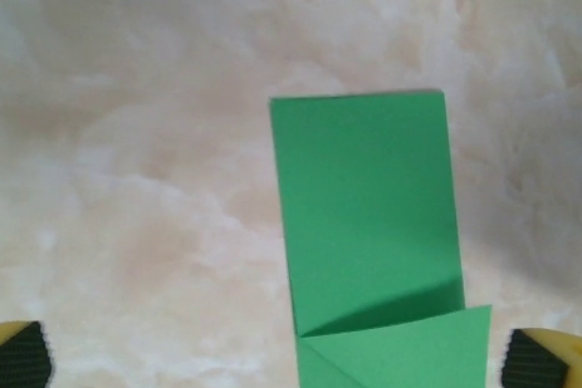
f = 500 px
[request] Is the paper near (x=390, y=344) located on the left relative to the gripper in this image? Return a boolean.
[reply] False
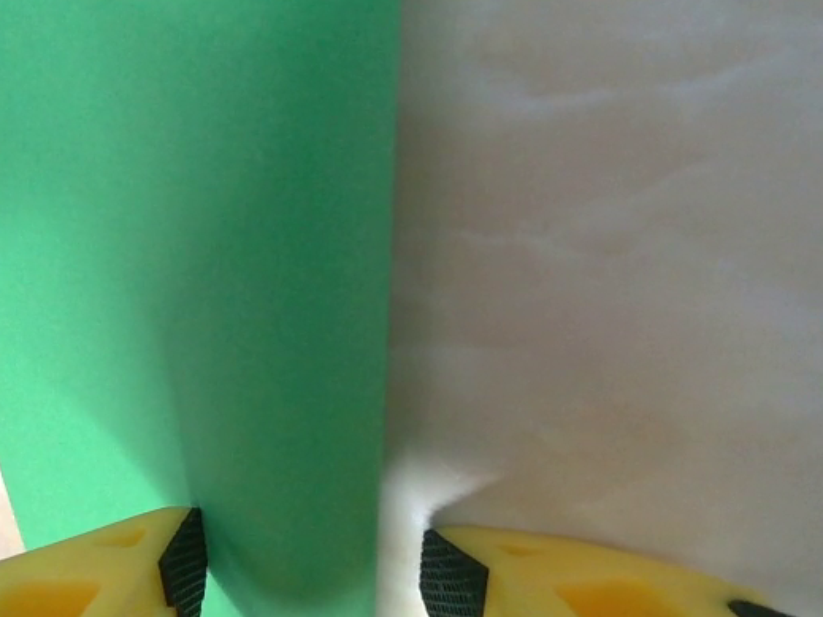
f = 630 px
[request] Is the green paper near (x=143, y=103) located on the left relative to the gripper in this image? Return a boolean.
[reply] True
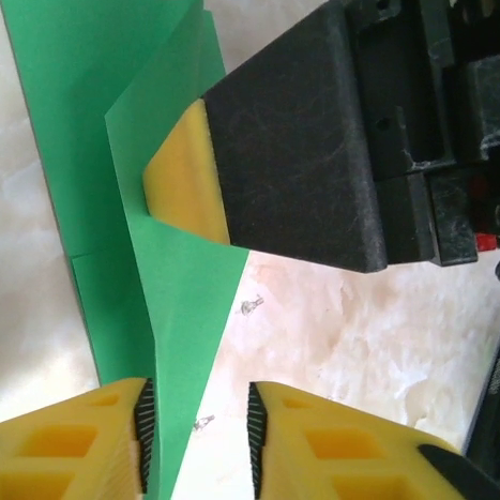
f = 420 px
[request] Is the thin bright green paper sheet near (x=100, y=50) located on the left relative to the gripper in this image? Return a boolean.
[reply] True
